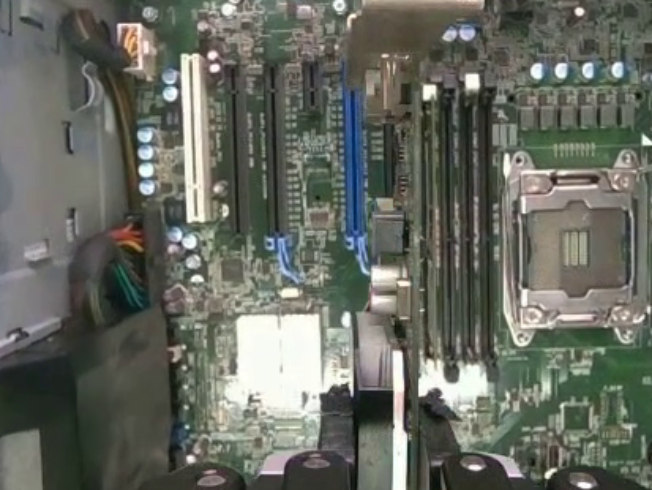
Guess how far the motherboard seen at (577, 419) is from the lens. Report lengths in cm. Looks like 33.2 centimeters.
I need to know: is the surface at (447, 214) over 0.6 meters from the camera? No
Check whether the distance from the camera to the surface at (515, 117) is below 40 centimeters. Yes
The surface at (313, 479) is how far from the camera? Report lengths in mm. It's roughly 100 millimeters from the lens.
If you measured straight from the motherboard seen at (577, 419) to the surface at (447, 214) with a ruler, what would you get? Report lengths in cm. It's about 13.2 centimeters.
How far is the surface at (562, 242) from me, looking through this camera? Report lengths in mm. Estimated at 321 millimeters.
